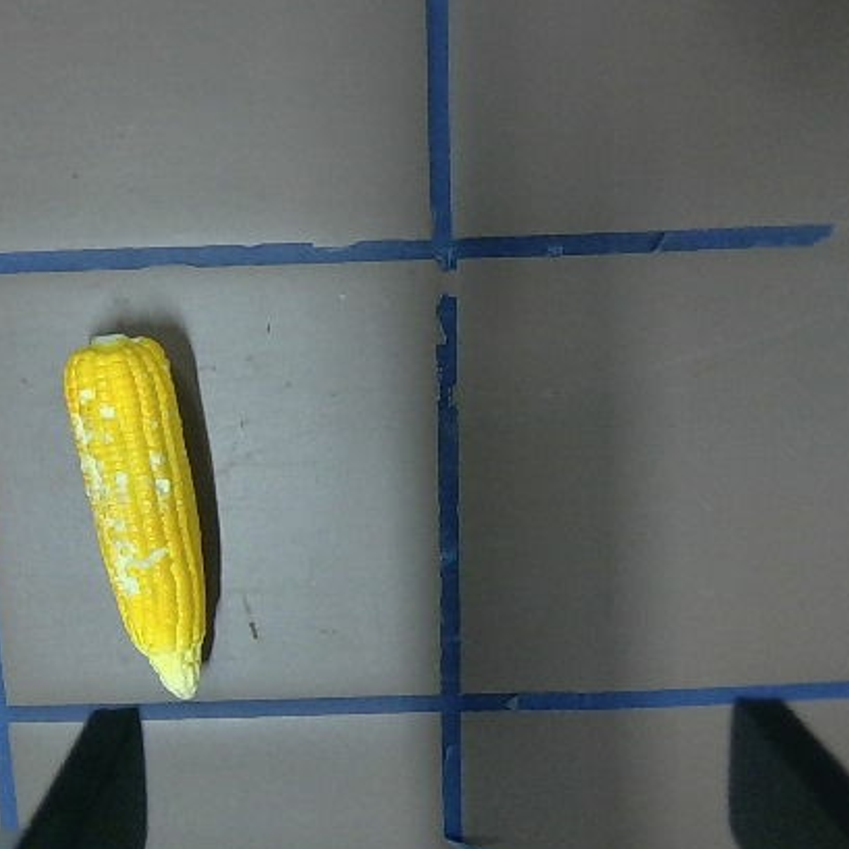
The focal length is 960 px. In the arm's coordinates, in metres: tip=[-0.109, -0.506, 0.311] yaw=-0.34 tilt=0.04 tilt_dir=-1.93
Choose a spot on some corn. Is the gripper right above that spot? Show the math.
Corn: at (115, 378)
Spot straight below the gripper: (384, 399)
Offset right in the picture ≈ -0.120 m
Offset up in the picture ≈ 0.020 m
Picture right, in the arm's axes = (cos(yaw), sin(yaw)) = (cos(-0.34), sin(-0.34)) = (0.943, -0.333)
Picture up, in the arm's axes = (-sin(yaw), cos(yaw)) = (0.333, 0.943)
Move = offset right × picture right + offset up × picture up = -0.120 × (0.943, -0.333) + 0.020 × (0.333, 0.943) = (-0.106, 0.059) m
New position = tip + move = (-0.109, -0.506) + (-0.106, 0.059) = (-0.215, -0.447) m
Distance to move = √((-0.106)² + 0.059²) = 0.121 m
Lined up (within 0.02 m)? 0.121 ≥ 0.02, so no
